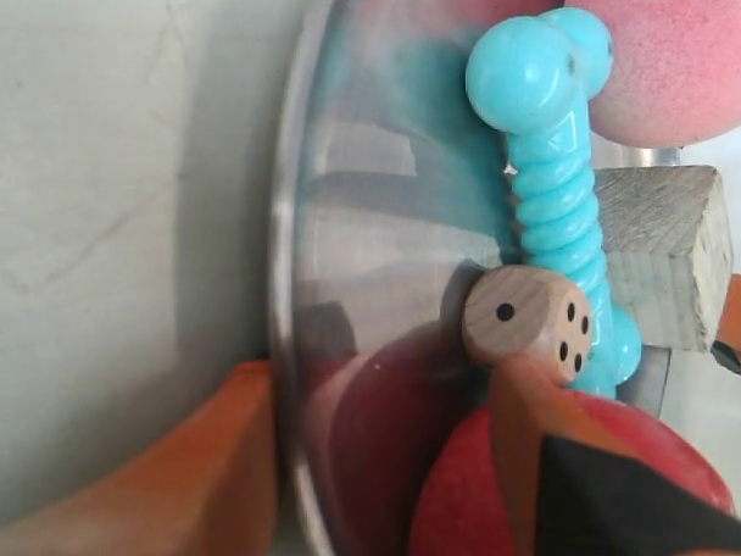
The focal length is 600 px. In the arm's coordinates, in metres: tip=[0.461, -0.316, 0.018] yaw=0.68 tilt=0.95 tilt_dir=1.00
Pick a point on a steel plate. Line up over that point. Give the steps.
Steel plate: at (289, 213)
Going straight down, the gripper lands at: (323, 376)
Gap right in the image ≈ -0.009 m
Gap up in the image ≈ 0.036 m
Image right, in the arm's axes = (cos(yaw), sin(yaw)) = (cos(0.68), sin(0.68)) = (0.778, 0.629)
Image up, in the arm's axes = (-sin(yaw), cos(yaw)) = (-0.629, 0.778)
Move = gap right × image right + gap up × image up = -0.009 × (0.778, 0.629) + 0.036 × (-0.629, 0.778) = (-0.030, 0.022) m
New position = tip + move = (0.461, -0.316) + (-0.030, 0.022) = (0.431, -0.294) m
Distance to move = √((-0.030)² + 0.022²) = 0.037 m
Lined up already (within 0.02 m)? 0.037 ≥ 0.02, so no
